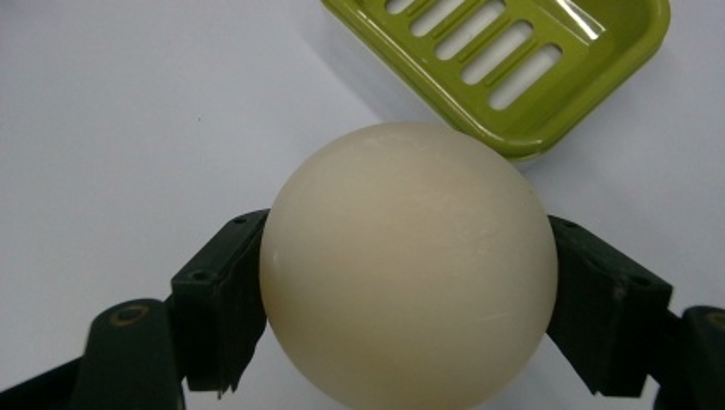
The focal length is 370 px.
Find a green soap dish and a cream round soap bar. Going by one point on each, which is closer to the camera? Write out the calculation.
Green soap dish: at (512, 64), depth ~ 16.9 cm
Cream round soap bar: at (409, 269), depth ~ 7.1 cm
Comparison: 7.1 < 16.9
Closer to the camera: cream round soap bar
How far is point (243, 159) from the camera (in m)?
0.184
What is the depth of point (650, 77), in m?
0.166
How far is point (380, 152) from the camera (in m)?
0.077
